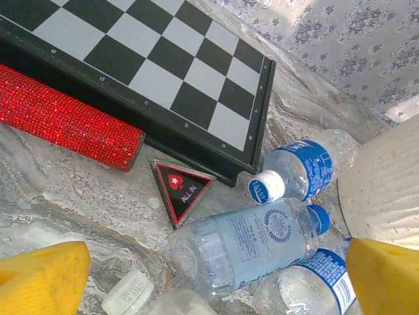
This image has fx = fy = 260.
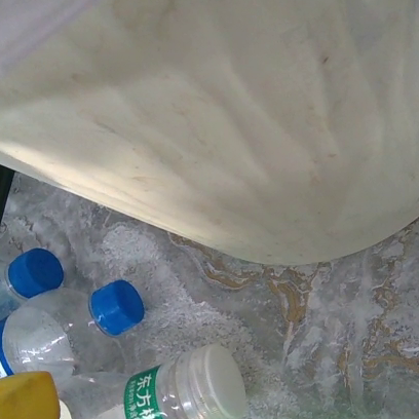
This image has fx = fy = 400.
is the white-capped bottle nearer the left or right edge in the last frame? left
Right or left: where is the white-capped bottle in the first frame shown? right
